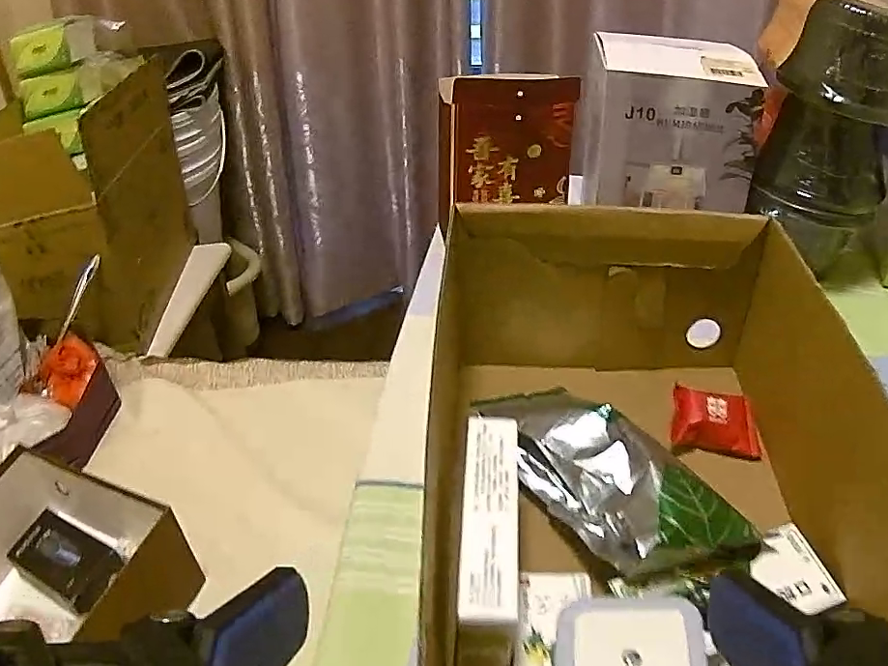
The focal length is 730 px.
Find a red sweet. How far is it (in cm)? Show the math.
Position in the image: (716, 422)
Edge pixels: (713, 453), (721, 393)
Size in the image = √((721 - 713)² + (453 - 393)²) = 61 px
Actual size ≈ 3.9 cm
Distance from the camera = focal length × actual size / size in the image = 730 × 3.9 / 61 = 46.7 cm
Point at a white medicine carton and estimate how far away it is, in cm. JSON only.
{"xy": [491, 524], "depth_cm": 32.3}
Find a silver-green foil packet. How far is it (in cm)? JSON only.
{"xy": [621, 485], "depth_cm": 38.1}
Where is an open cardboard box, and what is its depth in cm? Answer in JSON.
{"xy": [824, 369], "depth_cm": 37.5}
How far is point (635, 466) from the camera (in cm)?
38.3
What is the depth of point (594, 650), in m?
0.293
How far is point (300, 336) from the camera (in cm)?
175.7
